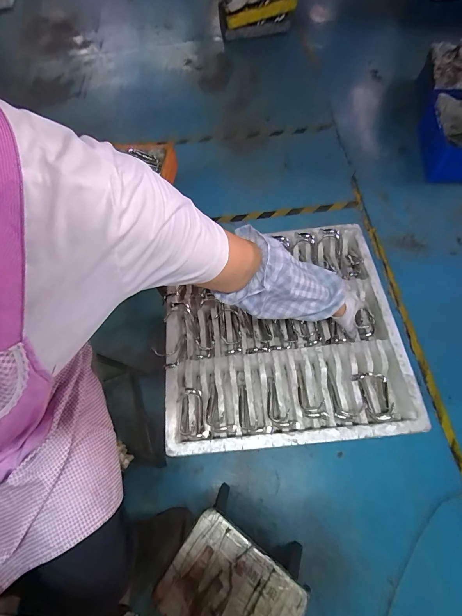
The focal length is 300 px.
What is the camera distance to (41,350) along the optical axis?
10.26 inches

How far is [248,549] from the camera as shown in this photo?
26.98 inches

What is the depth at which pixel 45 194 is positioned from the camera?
0.192 metres

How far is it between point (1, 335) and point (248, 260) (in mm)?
267

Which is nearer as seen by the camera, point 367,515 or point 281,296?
point 281,296

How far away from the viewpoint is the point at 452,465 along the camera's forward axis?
1.078 m

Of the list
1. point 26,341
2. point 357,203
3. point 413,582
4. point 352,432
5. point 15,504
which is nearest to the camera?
point 26,341

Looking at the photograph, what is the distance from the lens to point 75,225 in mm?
205

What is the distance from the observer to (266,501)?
41.91 inches

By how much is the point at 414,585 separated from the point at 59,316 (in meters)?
1.338

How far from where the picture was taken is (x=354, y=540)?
38.87 inches

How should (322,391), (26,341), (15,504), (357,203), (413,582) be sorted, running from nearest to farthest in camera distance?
(26,341), (15,504), (322,391), (413,582), (357,203)

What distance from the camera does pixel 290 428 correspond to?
66.5 cm

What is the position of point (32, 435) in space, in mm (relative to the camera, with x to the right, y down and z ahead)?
(-317, 203, 480)

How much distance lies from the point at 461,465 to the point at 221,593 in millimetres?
957

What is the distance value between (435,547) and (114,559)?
3.476ft

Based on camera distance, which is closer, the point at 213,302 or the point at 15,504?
the point at 15,504

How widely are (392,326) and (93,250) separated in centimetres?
71.2

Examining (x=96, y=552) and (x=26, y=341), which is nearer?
(x=26, y=341)

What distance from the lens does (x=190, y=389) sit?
691 millimetres

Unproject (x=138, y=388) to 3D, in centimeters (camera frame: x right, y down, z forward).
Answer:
(-38.3, 33.5, 125.0)

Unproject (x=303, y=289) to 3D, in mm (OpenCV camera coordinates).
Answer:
(121, -32, 503)

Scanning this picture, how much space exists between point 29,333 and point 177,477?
104.3 centimetres
